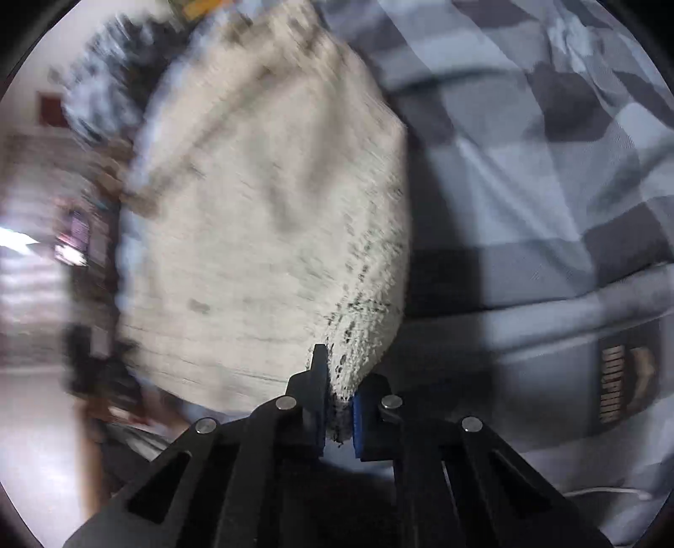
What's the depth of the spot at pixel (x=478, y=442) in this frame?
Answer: 5.7 cm
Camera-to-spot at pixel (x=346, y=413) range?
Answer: 8.9 cm
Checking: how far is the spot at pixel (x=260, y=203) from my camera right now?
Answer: 16.9 cm
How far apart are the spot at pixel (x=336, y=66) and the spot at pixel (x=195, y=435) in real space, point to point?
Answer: 20.7 cm
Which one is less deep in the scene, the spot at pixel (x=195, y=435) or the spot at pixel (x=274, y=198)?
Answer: the spot at pixel (x=195, y=435)
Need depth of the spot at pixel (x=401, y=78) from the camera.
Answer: 11.5 cm
